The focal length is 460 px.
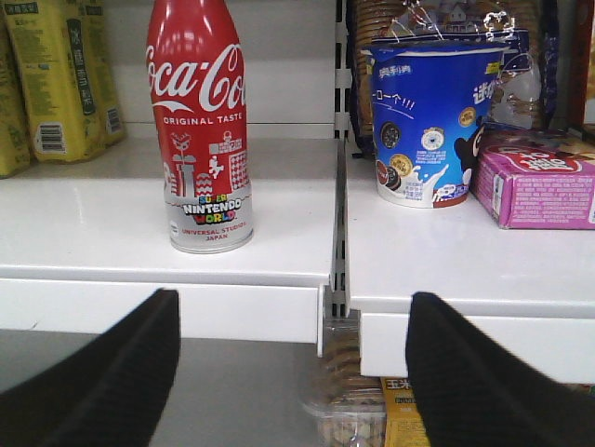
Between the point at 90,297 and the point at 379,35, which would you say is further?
the point at 379,35

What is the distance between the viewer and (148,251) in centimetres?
27.7

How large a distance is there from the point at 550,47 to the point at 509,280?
305 millimetres

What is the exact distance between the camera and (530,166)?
0.964 ft

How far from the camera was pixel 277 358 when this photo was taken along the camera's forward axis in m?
0.64

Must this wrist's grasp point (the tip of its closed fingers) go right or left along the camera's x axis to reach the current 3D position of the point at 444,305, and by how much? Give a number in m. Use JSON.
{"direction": "right", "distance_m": 0.034}

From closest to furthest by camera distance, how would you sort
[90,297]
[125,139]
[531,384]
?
[531,384] → [90,297] → [125,139]

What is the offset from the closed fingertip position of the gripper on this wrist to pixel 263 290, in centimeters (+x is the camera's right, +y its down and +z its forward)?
(-1.8, 1.2, 12.1)

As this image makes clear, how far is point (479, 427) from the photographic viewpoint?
0.08 meters

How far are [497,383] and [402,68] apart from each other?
9.85 inches

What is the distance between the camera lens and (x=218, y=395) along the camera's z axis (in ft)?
1.90

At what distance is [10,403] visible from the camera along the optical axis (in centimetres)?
6.7

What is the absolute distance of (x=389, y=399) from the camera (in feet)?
1.44

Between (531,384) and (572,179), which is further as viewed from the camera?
(572,179)

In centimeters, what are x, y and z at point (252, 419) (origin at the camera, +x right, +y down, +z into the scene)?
(-5.4, 24.6, 54.2)

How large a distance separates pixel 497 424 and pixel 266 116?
51.9 centimetres

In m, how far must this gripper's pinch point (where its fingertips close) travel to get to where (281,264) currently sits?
0.14

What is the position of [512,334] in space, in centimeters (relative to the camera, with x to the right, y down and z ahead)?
(9.6, 5.6, 20.9)

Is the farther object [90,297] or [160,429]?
[160,429]

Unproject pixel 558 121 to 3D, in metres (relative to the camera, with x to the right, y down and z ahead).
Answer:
(0.272, -0.092, 0.486)

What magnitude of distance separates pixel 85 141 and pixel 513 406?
1.597 feet

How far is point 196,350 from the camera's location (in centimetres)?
66.2

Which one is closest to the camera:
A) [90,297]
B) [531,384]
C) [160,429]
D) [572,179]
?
[531,384]

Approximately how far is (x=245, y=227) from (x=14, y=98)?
1.020 ft

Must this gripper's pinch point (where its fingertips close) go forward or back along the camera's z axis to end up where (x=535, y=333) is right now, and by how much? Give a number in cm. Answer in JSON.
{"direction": "forward", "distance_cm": 8.7}

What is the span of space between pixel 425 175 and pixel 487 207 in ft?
0.15

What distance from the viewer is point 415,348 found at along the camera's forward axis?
0.11 metres
